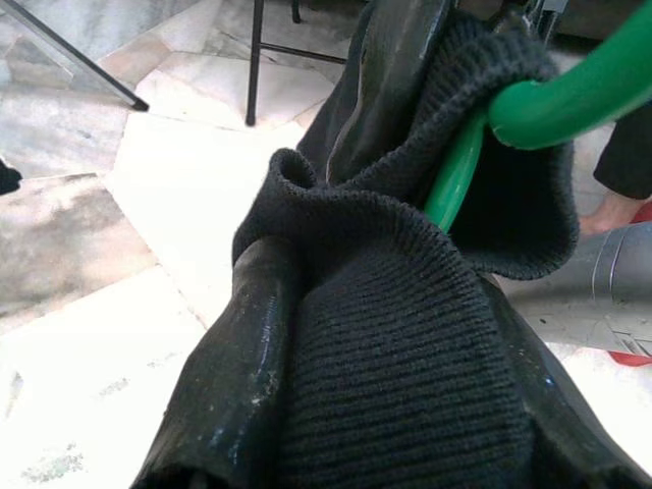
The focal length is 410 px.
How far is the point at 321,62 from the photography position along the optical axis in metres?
1.078

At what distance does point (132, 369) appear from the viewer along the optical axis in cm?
71.5

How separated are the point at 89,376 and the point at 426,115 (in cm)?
80.3

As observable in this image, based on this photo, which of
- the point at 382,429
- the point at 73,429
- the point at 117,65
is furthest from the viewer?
the point at 117,65

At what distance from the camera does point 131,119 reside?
0.948 metres

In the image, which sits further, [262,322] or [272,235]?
[272,235]

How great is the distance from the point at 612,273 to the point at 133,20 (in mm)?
1236

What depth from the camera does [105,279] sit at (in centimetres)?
78.0

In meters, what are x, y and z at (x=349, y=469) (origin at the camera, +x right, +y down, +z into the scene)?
(0.003, 0.029, 0.053)

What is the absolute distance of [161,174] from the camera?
893mm

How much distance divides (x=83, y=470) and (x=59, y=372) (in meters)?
0.166

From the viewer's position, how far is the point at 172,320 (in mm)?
760

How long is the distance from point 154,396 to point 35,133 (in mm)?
658

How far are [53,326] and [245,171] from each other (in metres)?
0.477

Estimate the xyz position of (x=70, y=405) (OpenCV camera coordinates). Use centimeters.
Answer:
(-42.6, 26.8, 68.0)

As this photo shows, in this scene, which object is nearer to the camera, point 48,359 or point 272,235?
point 272,235

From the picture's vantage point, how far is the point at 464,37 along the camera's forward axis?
64 millimetres

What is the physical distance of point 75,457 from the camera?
0.649 m

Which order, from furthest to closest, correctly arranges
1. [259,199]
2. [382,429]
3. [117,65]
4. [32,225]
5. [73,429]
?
1. [117,65]
2. [32,225]
3. [73,429]
4. [259,199]
5. [382,429]

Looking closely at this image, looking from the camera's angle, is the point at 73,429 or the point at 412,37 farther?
the point at 73,429

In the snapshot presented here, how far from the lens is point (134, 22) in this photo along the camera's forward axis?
3.529 ft

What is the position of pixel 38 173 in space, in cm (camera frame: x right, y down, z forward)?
(-61.4, -15.5, 86.9)
